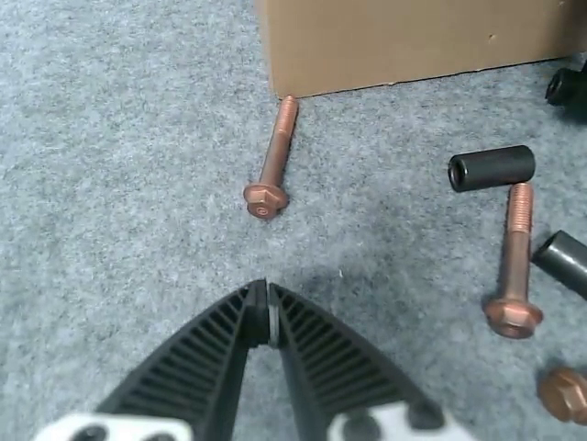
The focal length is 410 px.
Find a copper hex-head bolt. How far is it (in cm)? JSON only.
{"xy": [512, 316], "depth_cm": 16.1}
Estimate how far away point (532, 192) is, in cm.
19.7
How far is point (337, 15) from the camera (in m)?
0.193
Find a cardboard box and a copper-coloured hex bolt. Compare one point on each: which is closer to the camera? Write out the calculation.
Cardboard box: at (325, 45), depth: about 20.7 cm
Copper-coloured hex bolt: at (563, 388), depth: about 14.9 cm
Comparison: 14.9 < 20.7
Closer to the camera: copper-coloured hex bolt
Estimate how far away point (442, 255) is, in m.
0.190
